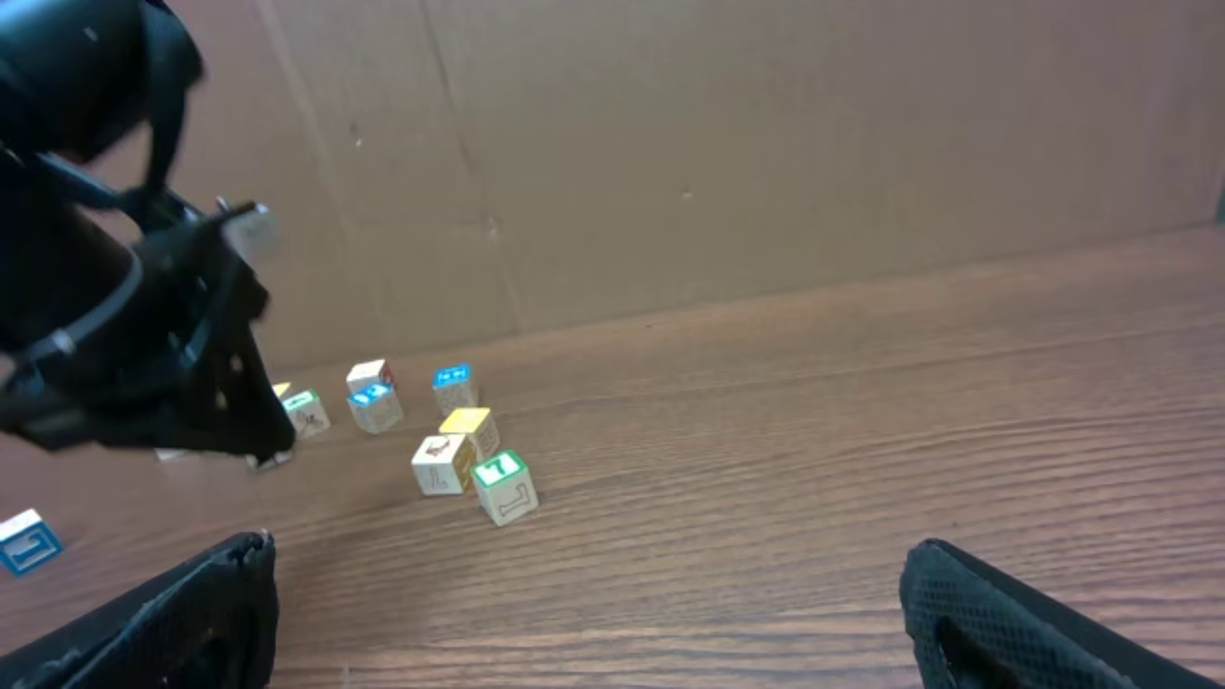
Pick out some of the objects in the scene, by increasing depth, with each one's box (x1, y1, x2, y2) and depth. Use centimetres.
alphabet toy block: [473, 450, 538, 526]; 38.1 cm
alphabet toy block: [412, 434, 475, 496]; 41.2 cm
alphabet toy block: [440, 408, 500, 461]; 44.2 cm
alphabet toy block: [433, 364, 479, 415]; 51.0 cm
alphabet toy block: [348, 383, 404, 434]; 51.5 cm
alphabet toy block: [346, 360, 396, 392]; 56.2 cm

